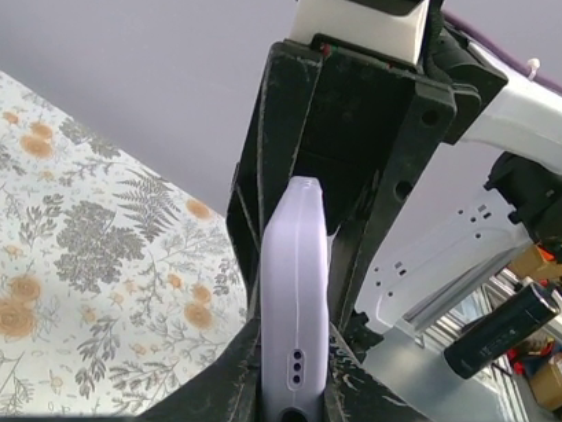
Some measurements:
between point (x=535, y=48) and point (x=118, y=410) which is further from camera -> point (x=535, y=48)
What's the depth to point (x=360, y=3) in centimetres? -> 22.6
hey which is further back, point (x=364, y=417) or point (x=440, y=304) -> point (x=440, y=304)
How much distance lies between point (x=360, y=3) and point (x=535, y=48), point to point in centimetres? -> 63.0
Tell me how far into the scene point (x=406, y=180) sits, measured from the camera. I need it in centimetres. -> 24.2
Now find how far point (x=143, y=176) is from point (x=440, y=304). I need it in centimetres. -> 55.6
